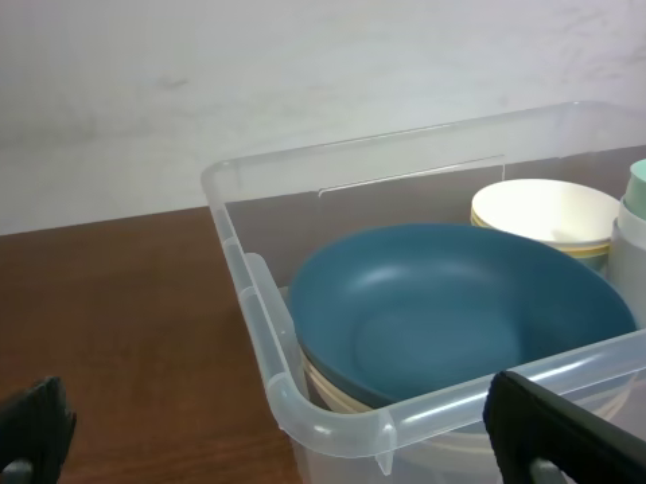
- gap fingertips the blue plate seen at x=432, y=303 (mm): 275
- the white bowl seen at x=557, y=213 from gripper fingertips (mm): 407
